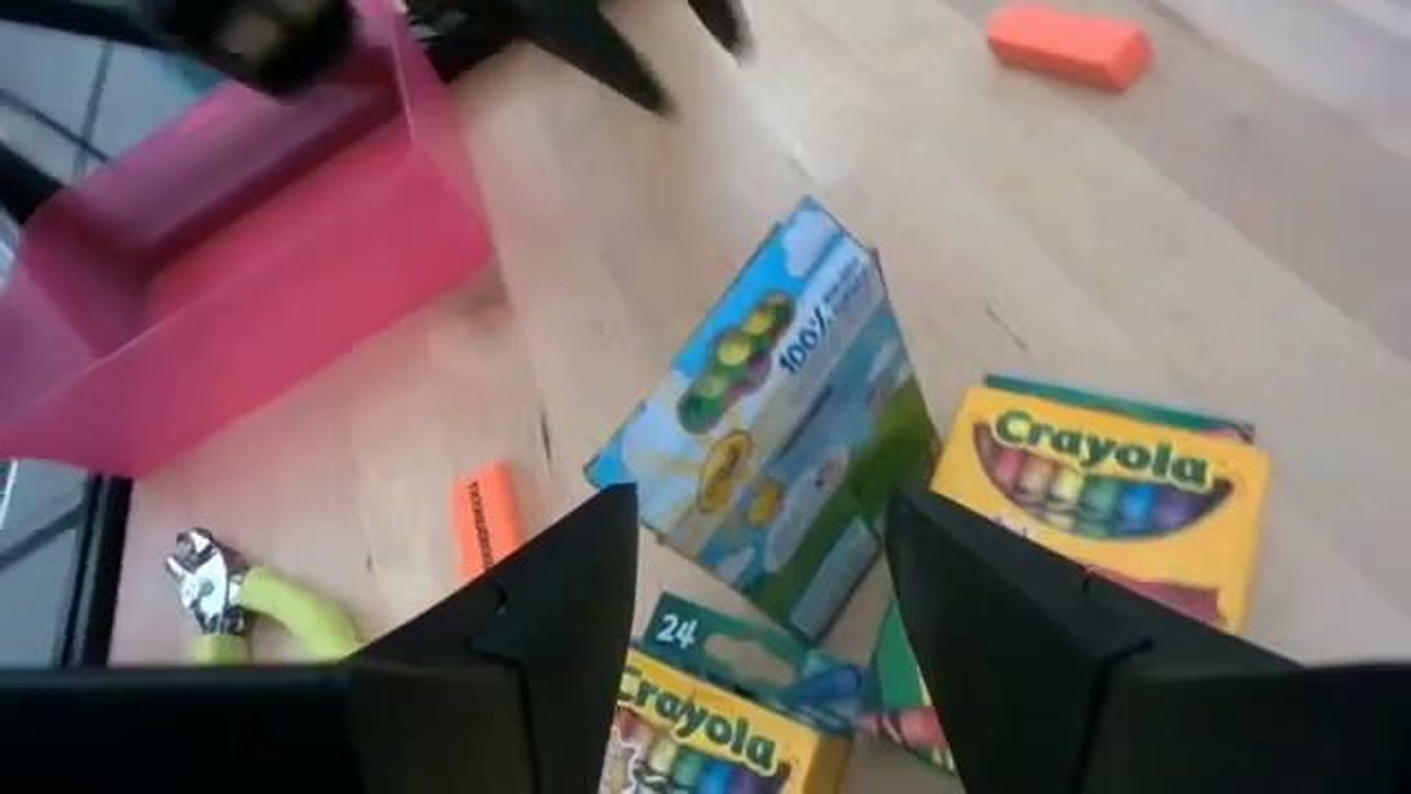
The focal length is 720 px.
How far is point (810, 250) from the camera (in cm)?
14.2
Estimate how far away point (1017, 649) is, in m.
0.071
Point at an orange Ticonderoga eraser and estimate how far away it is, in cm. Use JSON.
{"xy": [481, 499], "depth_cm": 26.9}
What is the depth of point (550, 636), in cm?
6.3
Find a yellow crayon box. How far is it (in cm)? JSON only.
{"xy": [1134, 495], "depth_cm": 17.3}
